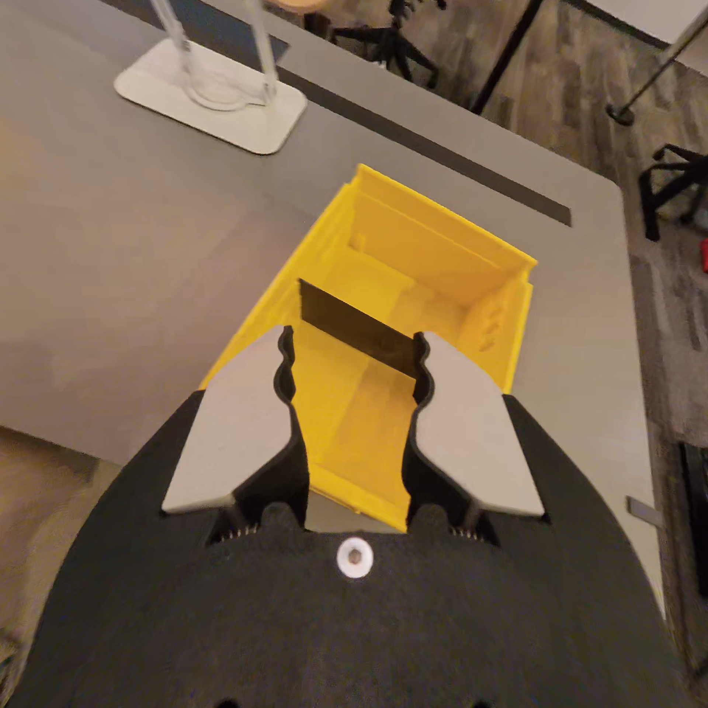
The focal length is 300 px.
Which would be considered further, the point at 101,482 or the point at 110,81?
the point at 110,81

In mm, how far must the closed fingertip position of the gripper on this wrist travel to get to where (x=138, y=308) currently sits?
280

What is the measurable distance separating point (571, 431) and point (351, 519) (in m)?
0.296

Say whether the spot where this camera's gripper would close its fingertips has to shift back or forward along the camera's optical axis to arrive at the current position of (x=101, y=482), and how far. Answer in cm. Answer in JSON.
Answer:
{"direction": "forward", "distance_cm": 15.9}

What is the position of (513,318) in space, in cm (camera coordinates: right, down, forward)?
(15.7, -3.5, 29.4)

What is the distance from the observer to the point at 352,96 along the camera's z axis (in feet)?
1.684

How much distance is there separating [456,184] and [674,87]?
4.354 metres

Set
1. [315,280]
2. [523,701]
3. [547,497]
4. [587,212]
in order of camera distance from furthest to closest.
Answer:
[587,212] → [315,280] → [547,497] → [523,701]

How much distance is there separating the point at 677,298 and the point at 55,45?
8.363 ft

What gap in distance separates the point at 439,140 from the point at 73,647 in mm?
670

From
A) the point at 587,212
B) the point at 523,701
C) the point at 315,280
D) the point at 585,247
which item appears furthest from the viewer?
the point at 587,212

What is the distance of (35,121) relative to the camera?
356 millimetres

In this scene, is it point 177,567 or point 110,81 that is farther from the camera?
point 110,81

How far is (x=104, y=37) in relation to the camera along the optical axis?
0.430 m

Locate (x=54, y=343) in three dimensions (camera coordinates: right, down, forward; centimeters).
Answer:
(-28.1, -1.0, 27.8)

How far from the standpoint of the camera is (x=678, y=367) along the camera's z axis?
1470 mm

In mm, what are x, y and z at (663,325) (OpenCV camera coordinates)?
(1620, -148, 1555)

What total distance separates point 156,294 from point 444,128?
560 millimetres

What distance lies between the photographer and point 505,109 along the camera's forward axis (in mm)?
1981

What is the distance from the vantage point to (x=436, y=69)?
1788 millimetres

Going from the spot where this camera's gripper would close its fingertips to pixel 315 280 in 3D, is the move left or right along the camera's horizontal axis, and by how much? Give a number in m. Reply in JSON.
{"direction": "left", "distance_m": 0.044}

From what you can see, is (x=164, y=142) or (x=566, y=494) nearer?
(x=566, y=494)

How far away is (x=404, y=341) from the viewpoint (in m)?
0.287

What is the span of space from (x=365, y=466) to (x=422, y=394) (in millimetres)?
222

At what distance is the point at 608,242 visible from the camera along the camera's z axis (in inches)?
20.95

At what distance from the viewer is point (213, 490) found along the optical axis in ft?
0.205

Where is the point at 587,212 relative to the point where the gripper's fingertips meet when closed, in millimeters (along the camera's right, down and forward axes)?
(432, -251, 406)
